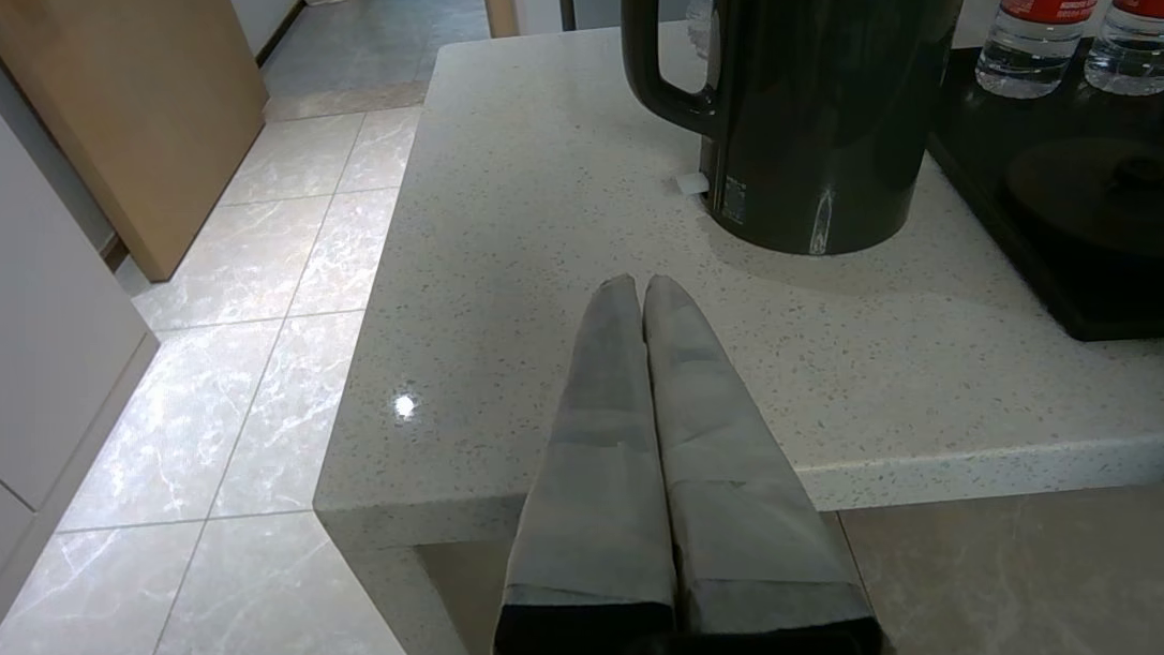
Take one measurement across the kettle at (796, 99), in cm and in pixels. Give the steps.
True size ≈ 16.8 cm
Edge pixels: (638, 99), (937, 99)
Size in pixels = 937 - 638 = 299 px
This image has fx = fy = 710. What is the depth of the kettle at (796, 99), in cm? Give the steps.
Distance from the camera = focal length · true size / size in pixels = 710 · 16.8 / 299 = 39.9 cm
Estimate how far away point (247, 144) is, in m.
2.59
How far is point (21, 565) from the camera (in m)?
1.29
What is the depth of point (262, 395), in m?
1.59
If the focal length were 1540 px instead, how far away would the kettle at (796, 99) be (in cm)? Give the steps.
Distance from the camera = focal length · true size / size in pixels = 1540 · 16.8 / 299 = 86.5 cm
